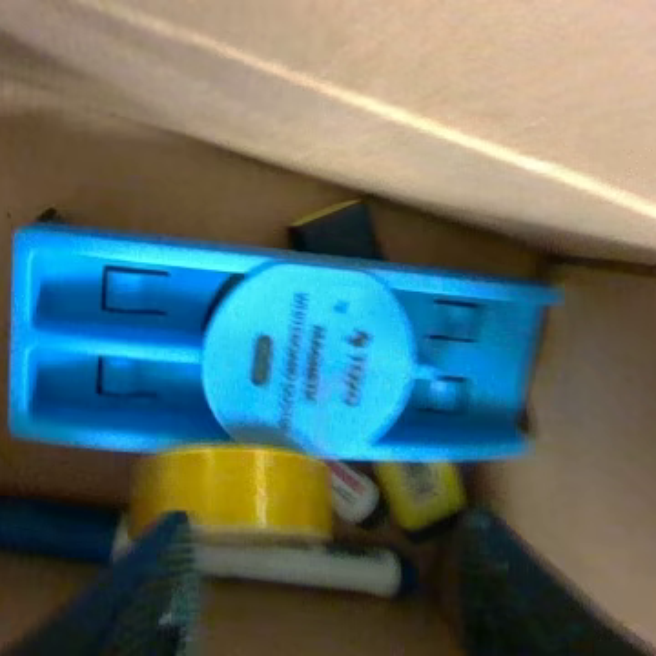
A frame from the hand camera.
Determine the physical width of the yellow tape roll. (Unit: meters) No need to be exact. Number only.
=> 0.02
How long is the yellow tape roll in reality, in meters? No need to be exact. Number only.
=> 0.05
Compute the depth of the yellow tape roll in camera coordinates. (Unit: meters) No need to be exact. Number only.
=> 0.14
